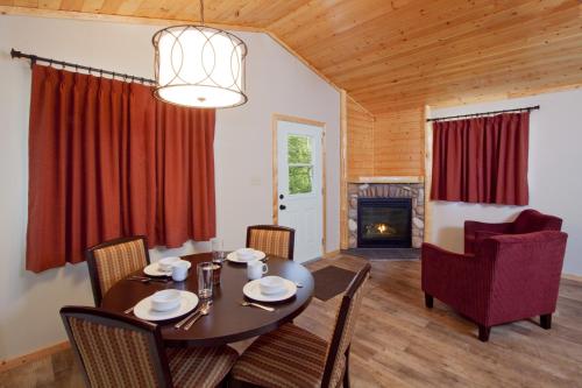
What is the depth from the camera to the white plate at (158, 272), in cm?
179.4
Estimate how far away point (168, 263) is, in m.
1.834
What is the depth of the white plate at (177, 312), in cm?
131.7
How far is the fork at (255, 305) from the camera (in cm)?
141.7
